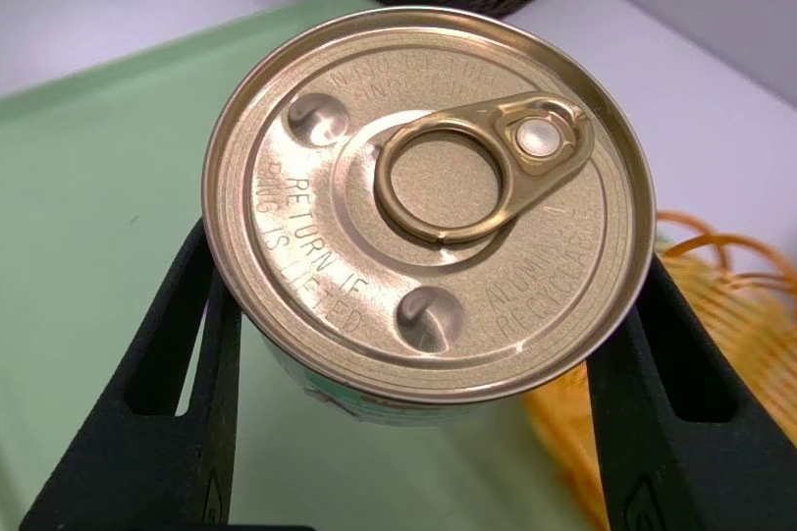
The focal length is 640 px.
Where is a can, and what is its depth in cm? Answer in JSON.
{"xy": [427, 199], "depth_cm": 9.5}
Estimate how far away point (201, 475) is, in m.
0.077
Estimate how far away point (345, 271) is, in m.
0.091
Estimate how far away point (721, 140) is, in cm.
34.2
